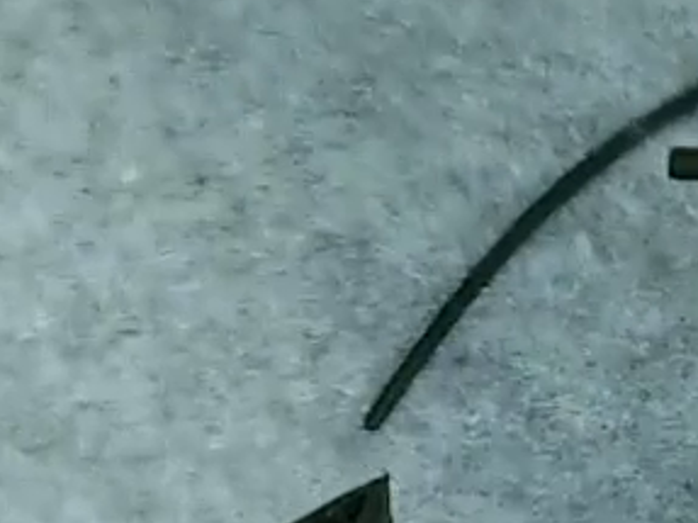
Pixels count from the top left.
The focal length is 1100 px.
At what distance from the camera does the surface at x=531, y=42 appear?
~19.1 centimetres
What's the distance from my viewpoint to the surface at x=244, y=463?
~20.5 centimetres
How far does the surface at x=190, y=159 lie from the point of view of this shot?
~21.4 centimetres
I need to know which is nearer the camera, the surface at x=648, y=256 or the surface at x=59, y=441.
the surface at x=648, y=256
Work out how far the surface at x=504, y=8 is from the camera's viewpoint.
~19.3 centimetres
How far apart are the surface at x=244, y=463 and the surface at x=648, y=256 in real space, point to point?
~8.3 centimetres
